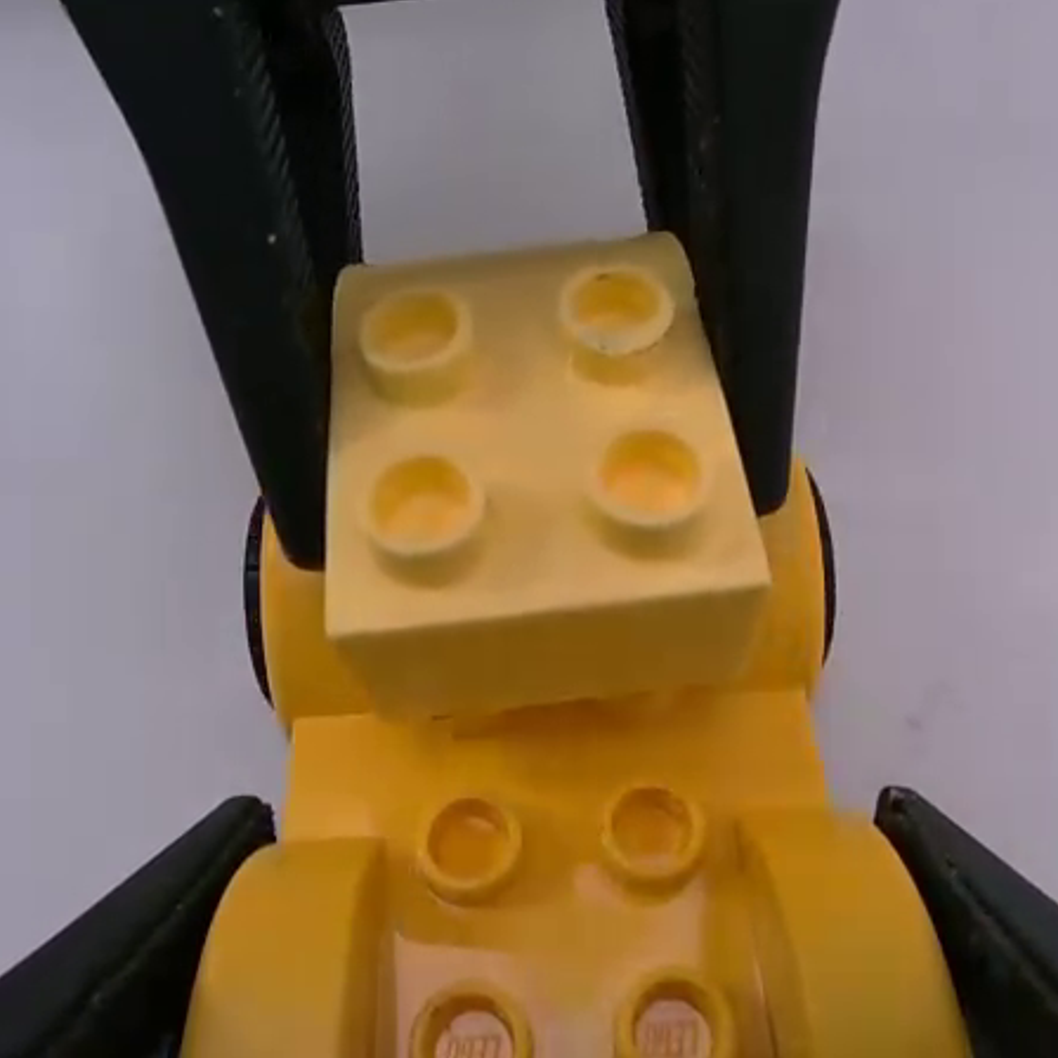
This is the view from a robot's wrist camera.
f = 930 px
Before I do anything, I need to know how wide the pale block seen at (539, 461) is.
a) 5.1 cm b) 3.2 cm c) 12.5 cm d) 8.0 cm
b)
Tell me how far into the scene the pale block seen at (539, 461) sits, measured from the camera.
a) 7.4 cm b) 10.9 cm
a)
